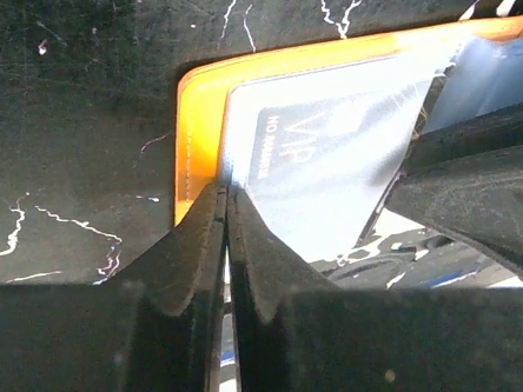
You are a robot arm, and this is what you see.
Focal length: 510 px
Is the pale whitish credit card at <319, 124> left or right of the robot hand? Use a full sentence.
Compared with the jaws, the pale whitish credit card at <319, 124> is off to the right.

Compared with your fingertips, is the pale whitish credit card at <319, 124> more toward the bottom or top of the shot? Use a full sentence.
The pale whitish credit card at <319, 124> is nearer the top of the shot than the fingertips.

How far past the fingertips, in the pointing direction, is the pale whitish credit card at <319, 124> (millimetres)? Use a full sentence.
Moving straight along its axis, the tool tip reaches the level of the pale whitish credit card at <319, 124> after 9 millimetres.

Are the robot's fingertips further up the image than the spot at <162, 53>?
No.

